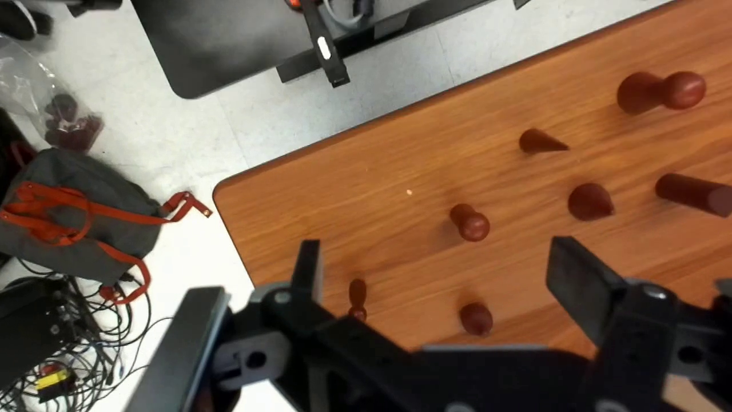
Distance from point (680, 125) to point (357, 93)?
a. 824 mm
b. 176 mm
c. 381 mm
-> a.
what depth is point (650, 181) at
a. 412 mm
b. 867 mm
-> a.
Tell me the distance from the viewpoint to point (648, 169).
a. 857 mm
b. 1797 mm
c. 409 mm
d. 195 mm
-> c.
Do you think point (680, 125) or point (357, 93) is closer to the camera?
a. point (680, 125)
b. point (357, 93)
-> a.
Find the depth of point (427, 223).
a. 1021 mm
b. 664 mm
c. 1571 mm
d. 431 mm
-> d.
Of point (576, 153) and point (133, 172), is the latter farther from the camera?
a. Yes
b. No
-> a.
